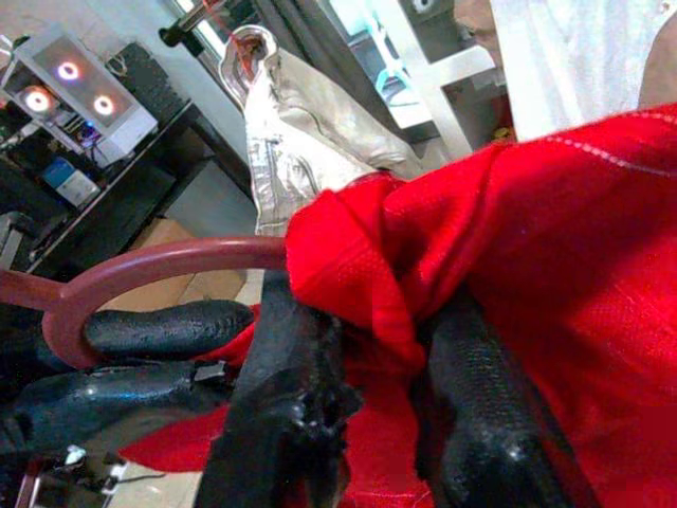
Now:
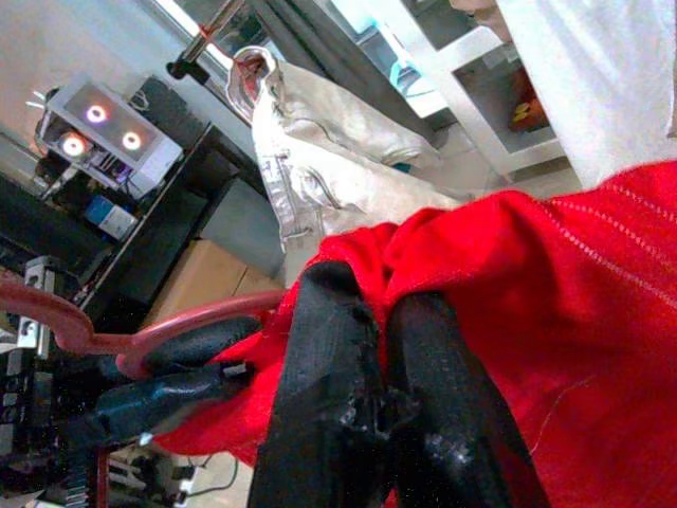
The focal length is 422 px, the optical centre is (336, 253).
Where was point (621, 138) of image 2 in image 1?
hidden
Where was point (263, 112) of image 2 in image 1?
[260, 93]
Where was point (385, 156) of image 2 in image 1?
[371, 157]
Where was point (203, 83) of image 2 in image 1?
[197, 54]
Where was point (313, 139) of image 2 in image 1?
[306, 128]
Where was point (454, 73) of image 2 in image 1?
[443, 88]
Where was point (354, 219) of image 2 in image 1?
hidden
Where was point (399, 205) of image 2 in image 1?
hidden
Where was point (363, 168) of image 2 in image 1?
[352, 165]
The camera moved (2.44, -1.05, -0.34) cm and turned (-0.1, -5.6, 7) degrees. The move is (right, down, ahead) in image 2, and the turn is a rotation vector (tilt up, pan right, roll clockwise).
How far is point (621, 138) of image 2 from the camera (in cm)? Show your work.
Match in image 1: hidden, so can't triangulate
Depth ≈ 47.7 cm
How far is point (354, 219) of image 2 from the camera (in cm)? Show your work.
Match in image 1: hidden, so can't triangulate
Depth ≈ 64.8 cm
